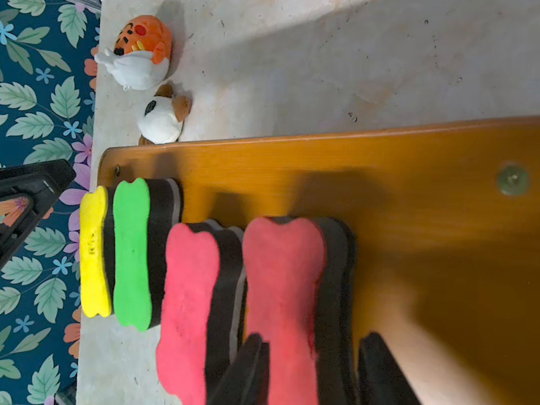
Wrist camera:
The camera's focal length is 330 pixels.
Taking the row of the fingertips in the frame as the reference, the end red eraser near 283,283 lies above it.
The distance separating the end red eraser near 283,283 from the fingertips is 2.0 cm.
